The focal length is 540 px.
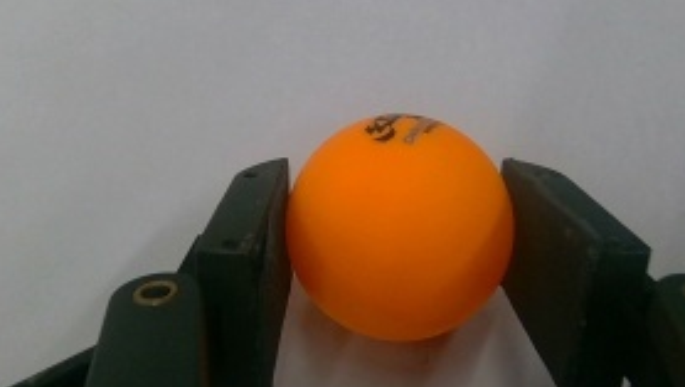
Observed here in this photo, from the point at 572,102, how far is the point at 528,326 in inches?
2.96

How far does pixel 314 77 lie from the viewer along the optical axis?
5.65 inches

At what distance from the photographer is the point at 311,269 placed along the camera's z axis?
81 millimetres

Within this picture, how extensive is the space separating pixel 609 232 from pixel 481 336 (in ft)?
0.15

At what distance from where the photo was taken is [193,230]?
0.12 meters

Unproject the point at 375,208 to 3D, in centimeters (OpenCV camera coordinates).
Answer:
(0.5, 0.2, 7.4)

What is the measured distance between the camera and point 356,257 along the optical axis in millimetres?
75

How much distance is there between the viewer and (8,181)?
0.395 ft

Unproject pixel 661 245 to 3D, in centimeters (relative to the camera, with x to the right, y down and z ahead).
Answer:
(7.5, 1.2, 12.5)

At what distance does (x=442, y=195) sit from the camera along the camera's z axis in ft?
0.24

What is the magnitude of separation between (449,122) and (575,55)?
48mm

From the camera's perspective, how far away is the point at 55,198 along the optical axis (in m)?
0.12

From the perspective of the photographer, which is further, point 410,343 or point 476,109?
point 476,109

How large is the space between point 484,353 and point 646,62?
0.10m

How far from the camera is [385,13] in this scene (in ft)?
0.52

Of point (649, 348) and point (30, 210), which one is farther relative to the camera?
point (30, 210)

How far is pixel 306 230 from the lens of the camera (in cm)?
8.0

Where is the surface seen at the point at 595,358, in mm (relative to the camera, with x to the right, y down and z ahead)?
(36, 24, 76)

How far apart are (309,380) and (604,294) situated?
57 mm

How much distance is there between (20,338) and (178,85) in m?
0.07

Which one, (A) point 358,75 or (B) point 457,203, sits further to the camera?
(A) point 358,75

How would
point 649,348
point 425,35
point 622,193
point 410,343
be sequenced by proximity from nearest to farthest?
point 649,348 → point 410,343 → point 622,193 → point 425,35

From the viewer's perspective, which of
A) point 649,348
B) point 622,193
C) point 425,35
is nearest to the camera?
point 649,348
